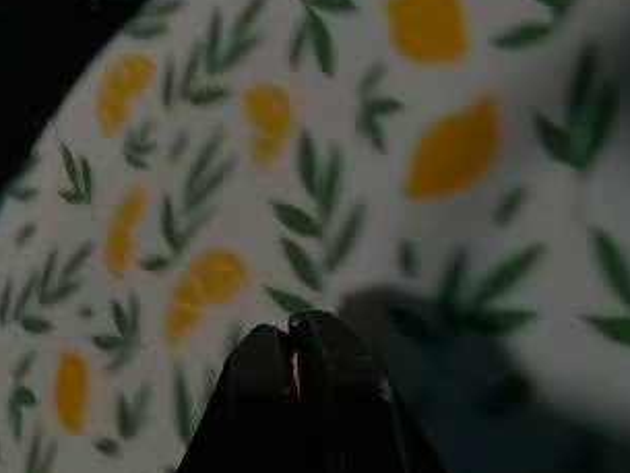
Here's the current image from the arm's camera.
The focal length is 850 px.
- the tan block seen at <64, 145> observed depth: Not visible
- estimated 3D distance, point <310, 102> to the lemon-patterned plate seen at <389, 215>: 2.8 cm
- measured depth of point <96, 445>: 15.1 cm
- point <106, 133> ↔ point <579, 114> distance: 10.3 cm
